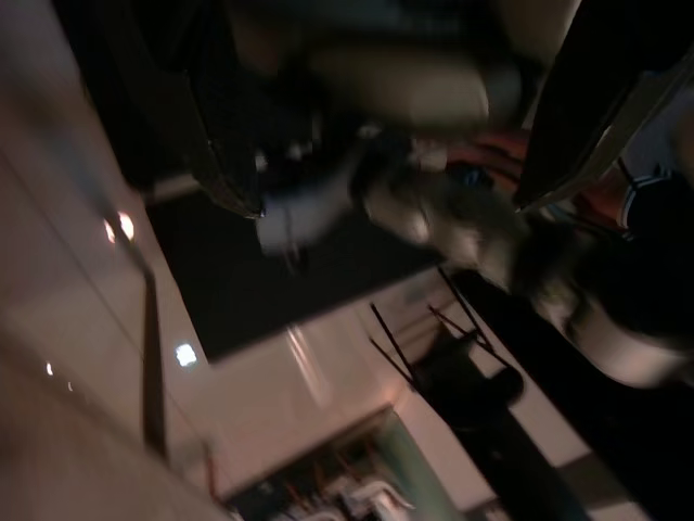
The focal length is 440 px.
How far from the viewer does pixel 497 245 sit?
1.084 feet

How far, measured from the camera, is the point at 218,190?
9.2 cm

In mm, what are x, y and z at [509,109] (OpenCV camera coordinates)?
(114, -103, 310)

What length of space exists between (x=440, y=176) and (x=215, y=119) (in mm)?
307

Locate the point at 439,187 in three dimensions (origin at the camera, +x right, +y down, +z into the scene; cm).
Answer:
(7.5, -5.5, 35.6)

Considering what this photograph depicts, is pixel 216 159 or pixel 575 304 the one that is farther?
pixel 575 304

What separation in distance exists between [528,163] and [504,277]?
25.0 centimetres

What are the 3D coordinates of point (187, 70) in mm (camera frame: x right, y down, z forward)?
(-24, -28, 66)

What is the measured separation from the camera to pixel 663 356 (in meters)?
0.242

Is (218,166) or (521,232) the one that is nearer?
(218,166)

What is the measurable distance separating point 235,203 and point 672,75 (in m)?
0.083

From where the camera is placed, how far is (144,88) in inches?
2.72

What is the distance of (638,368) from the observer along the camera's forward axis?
25.9 centimetres

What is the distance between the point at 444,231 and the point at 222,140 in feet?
0.943

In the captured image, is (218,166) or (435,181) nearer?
(218,166)

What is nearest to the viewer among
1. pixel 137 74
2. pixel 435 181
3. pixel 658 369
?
pixel 137 74

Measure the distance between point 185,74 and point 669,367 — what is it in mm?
289

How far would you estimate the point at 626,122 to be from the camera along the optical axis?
0.252ft

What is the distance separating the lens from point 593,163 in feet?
0.280

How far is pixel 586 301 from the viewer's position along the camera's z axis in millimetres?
279

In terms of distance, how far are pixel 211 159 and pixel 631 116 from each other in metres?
0.075

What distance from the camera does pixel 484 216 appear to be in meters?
0.340

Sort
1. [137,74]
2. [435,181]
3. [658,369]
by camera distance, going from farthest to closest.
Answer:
1. [435,181]
2. [658,369]
3. [137,74]
